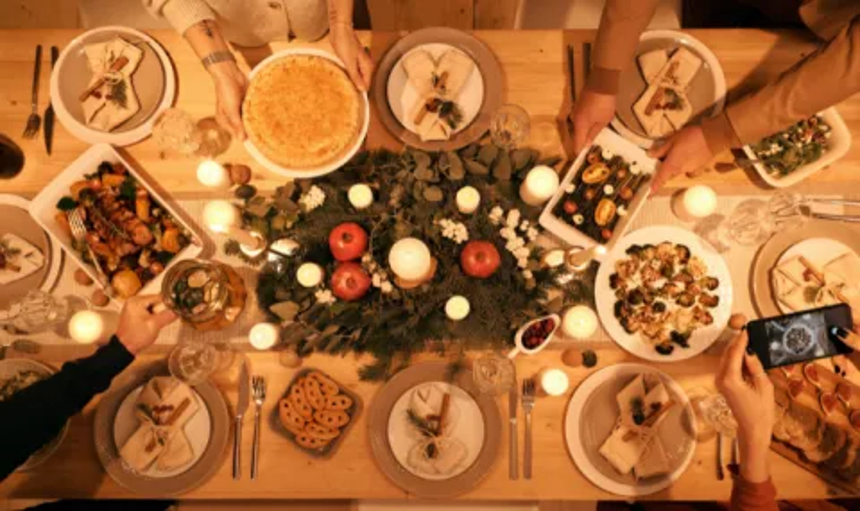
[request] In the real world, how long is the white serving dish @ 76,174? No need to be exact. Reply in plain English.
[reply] At its longest, the white serving dish @ 76,174 measures roughly 31 cm.
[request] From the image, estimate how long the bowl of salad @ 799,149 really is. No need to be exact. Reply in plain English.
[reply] Judging from the image, the bowl of salad @ 799,149 is about 19 cm long.
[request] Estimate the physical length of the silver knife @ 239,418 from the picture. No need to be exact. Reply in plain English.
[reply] Physically, the silver knife @ 239,418 is about 22 cm in length.
